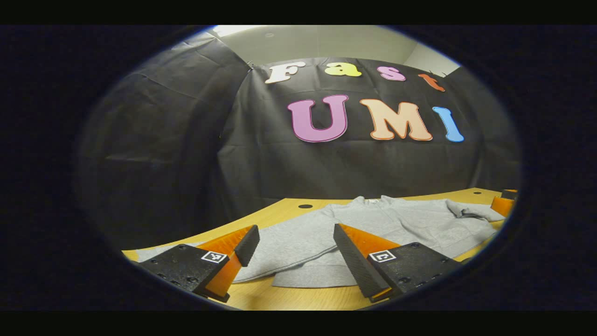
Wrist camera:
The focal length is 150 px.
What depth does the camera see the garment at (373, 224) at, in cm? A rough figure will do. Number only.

30

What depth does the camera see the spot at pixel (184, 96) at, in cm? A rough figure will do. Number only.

40

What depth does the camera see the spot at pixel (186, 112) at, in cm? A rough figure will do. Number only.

44

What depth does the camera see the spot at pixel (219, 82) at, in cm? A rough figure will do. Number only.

56

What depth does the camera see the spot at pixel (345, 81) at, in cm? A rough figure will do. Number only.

61

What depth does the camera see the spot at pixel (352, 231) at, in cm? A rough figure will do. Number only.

12

